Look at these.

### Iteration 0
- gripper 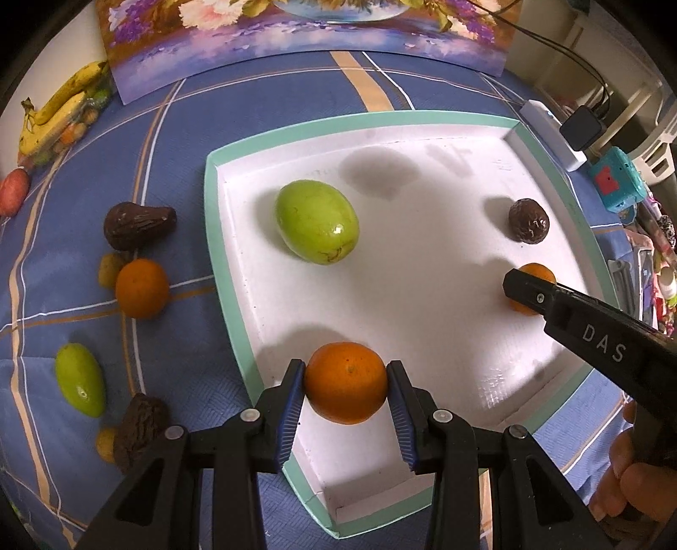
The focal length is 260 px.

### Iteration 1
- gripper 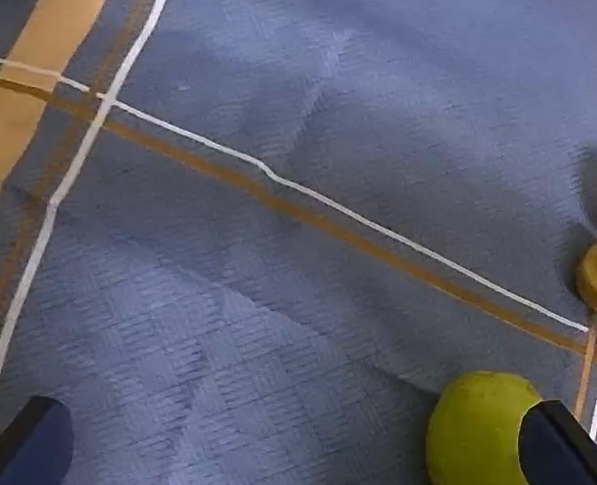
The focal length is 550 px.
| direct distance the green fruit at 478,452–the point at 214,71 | 14.1cm |
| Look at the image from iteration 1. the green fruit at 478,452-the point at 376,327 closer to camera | the green fruit at 478,452 |
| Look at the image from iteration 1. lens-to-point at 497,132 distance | 18.4cm |
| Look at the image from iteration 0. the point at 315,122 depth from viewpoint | 13.8cm |
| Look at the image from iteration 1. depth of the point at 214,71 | 17.2cm |
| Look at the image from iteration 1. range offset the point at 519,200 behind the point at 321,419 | 2.8cm |
